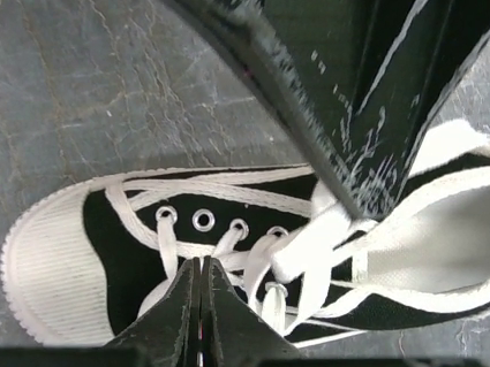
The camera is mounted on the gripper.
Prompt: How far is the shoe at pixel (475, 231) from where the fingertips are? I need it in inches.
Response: 5.0 inches

